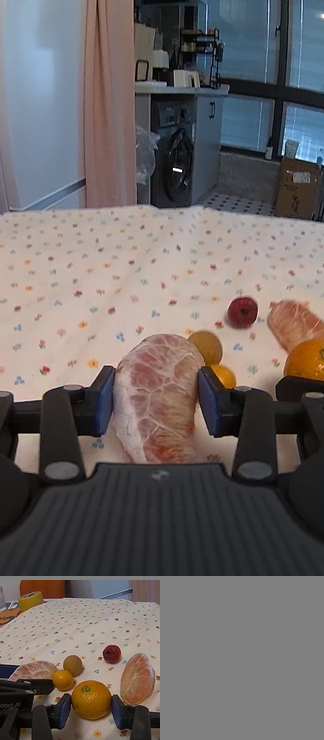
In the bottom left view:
The physical width of the red fruit at (x=112, y=653) comes out to 2.6 centimeters.
The small orange at (x=63, y=680) and the red fruit at (x=112, y=653) sit about 7.3 centimeters from each other.
Between the small orange at (x=63, y=680) and the floral tablecloth at (x=109, y=627), the one lying at greater depth is the floral tablecloth.
